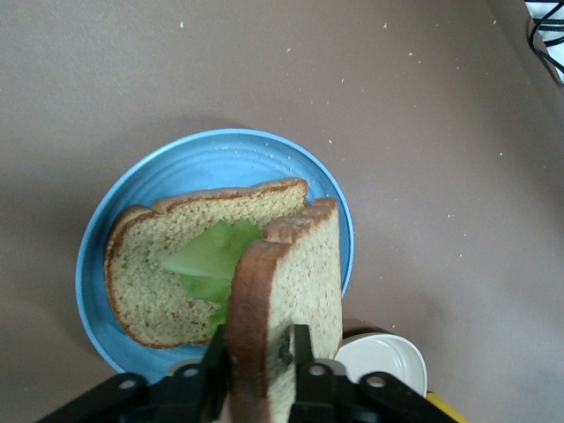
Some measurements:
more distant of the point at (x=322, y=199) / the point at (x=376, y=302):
the point at (x=376, y=302)
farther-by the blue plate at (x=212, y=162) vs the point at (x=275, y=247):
9 cm
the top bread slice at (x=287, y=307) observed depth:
14 cm
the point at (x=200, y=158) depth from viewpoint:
23 cm
